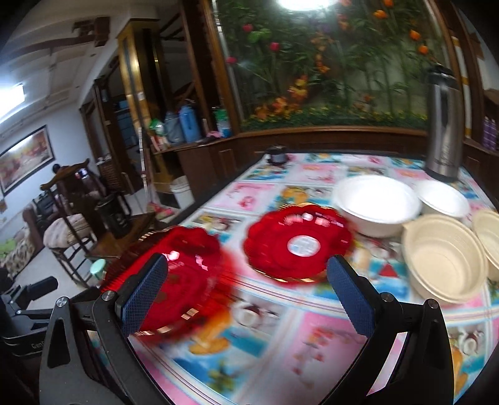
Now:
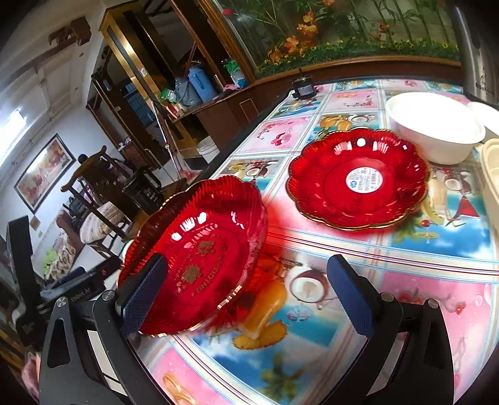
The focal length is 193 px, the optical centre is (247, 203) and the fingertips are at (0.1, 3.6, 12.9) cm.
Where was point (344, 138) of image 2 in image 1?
[295, 212]
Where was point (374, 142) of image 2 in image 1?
[318, 218]
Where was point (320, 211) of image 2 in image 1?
[263, 265]
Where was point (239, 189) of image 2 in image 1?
[205, 240]
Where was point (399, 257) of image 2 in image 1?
[317, 303]
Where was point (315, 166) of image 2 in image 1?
[267, 231]
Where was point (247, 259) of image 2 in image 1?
[205, 292]
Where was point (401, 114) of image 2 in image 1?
[346, 197]
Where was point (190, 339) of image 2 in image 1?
[154, 344]
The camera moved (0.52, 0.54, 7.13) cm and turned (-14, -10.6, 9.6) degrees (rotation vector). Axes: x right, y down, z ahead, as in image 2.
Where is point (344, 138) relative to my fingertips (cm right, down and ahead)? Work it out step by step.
Same point in image 1: (295, 212)
Lens distortion: too large to triangulate
Depth ~ 21.7 cm
Right of the camera ~ 12.6 cm
Down from the camera ~ -8.4 cm
Offset = (right, down, depth) - fingertips = (12.6, -8.4, 21.7) - (0.1, 3.6, 12.9) = (12.5, -12.0, 8.8) cm
Would the fingertips close on that exact spot? no
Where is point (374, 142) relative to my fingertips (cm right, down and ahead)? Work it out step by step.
Same point in image 1: (318, 218)
Lens distortion: too large to triangulate
Depth ~ 18.8 cm
Right of the camera ~ 15.5 cm
Down from the camera ~ -7.5 cm
Offset = (right, down, depth) - fingertips = (15.5, -7.5, 18.8) - (0.1, 3.6, 12.9) = (15.4, -11.1, 5.9) cm
Would the fingertips close on that exact spot? no
